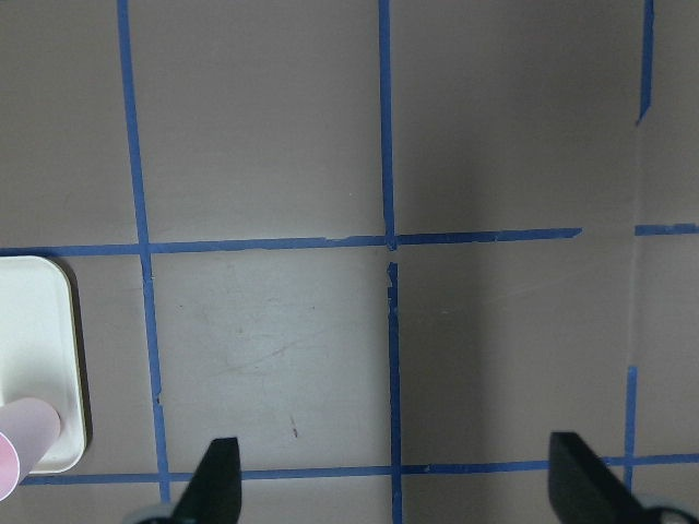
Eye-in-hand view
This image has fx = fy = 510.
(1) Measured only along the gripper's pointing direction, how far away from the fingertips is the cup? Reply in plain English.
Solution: 0.292 m in the pointing direction.
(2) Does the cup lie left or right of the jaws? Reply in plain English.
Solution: Left, judging by the image.
